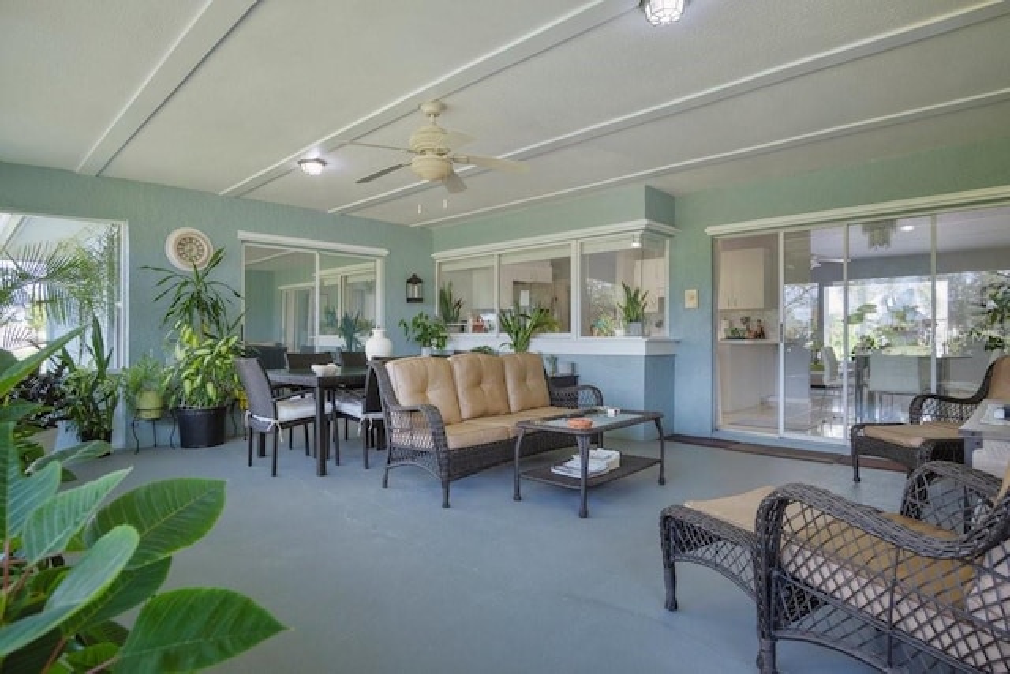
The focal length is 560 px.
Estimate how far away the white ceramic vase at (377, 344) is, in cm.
477.0
